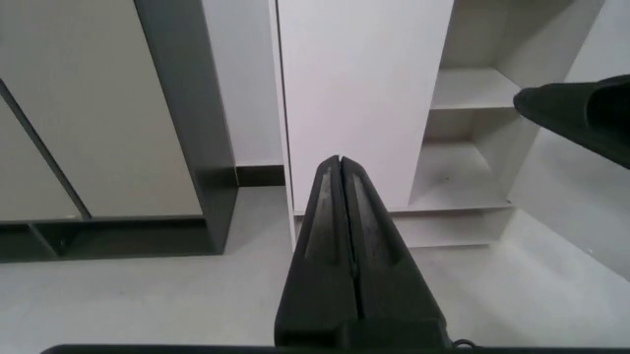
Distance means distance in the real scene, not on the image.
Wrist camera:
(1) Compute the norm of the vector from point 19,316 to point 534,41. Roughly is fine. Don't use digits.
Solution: One hundred five centimetres
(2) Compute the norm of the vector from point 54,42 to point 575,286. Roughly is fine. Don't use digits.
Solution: Ninety-six centimetres
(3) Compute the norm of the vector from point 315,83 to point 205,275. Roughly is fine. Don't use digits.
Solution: Forty-four centimetres
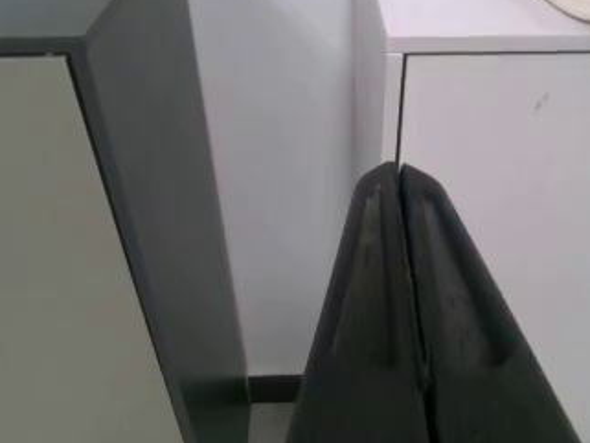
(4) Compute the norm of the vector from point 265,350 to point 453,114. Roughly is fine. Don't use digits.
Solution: Fifty-seven centimetres
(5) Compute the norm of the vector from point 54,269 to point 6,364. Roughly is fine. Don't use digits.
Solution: Twelve centimetres
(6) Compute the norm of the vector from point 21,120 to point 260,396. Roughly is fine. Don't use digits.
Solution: Sixty-three centimetres
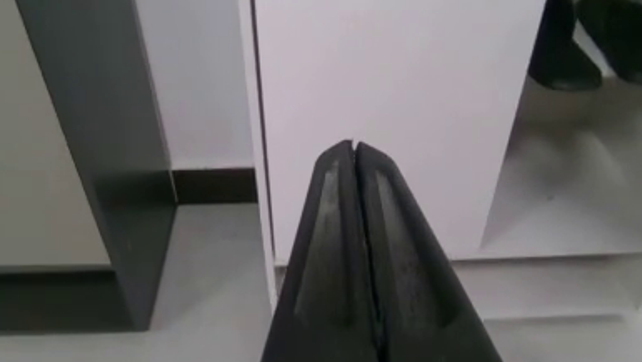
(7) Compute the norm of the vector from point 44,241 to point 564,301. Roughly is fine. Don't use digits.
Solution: Fifty-nine centimetres
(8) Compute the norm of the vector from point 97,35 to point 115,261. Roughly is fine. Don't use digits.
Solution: Twenty-three centimetres
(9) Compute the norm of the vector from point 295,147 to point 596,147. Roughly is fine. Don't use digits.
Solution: Forty-four centimetres
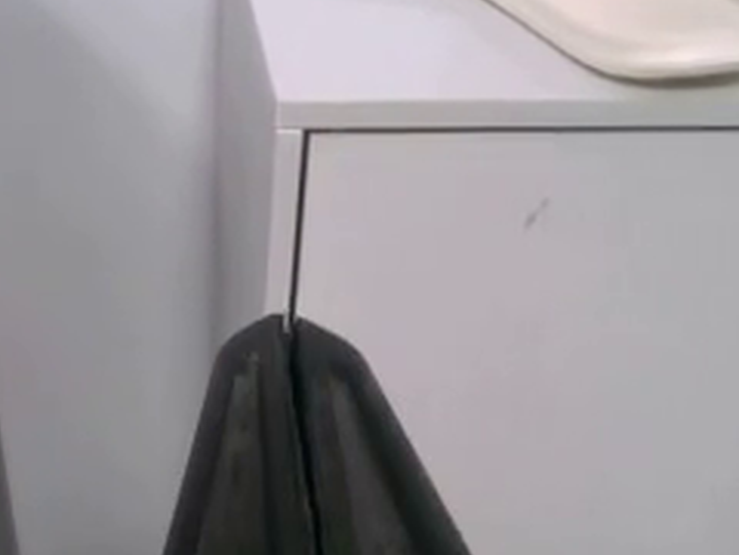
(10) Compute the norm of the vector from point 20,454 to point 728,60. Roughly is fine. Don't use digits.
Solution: Fifty-one centimetres
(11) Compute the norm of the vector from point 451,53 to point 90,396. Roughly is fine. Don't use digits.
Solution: Thirty-eight centimetres
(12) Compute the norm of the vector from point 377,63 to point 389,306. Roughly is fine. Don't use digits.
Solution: Nine centimetres
